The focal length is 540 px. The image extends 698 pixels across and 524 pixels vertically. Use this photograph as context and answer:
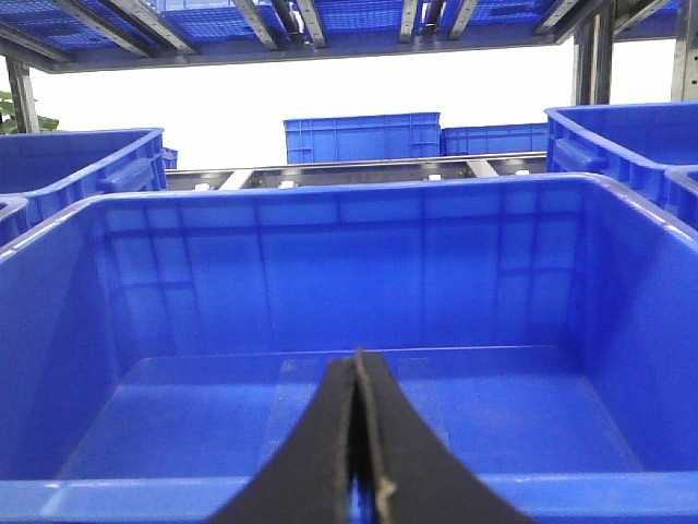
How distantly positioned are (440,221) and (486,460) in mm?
186

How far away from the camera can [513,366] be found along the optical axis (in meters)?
0.470

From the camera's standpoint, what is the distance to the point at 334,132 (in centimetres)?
153.4

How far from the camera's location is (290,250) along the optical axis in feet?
1.519

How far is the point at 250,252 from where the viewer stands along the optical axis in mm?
465

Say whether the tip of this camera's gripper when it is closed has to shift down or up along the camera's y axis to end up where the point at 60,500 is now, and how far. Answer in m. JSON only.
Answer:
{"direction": "down", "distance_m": 0.046}

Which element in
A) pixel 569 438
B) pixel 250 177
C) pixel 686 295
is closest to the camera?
pixel 686 295

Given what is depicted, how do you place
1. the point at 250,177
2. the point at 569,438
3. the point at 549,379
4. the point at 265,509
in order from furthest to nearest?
the point at 250,177 → the point at 549,379 → the point at 569,438 → the point at 265,509

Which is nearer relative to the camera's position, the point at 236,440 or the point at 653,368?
the point at 653,368

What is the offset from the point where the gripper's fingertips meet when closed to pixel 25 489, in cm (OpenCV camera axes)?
(-10.4, 4.4, 5.5)

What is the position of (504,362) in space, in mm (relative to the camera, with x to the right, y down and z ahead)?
(140, 100, 476)

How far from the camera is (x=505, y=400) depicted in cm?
43.4

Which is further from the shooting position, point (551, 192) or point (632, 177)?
point (632, 177)

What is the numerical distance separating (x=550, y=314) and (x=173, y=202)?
1.121 ft

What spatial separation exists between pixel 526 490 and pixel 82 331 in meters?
0.369

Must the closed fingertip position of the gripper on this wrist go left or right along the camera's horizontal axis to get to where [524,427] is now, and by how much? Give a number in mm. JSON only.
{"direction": "right", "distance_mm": 131}

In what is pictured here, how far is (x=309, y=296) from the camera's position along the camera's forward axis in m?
0.480

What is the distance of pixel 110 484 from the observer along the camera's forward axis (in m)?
0.172

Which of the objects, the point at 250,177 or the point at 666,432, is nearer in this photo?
the point at 666,432

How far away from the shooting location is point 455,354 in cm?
49.1

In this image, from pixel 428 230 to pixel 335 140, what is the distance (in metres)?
1.129

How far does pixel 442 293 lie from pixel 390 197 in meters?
0.101

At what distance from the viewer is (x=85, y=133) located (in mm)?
771

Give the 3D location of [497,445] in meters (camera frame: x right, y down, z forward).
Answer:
(0.110, 0.142, 0.390)

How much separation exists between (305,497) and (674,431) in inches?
13.17

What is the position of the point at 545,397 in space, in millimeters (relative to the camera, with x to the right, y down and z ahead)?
(160, 118, 432)

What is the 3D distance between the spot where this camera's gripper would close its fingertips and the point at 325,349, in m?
0.392
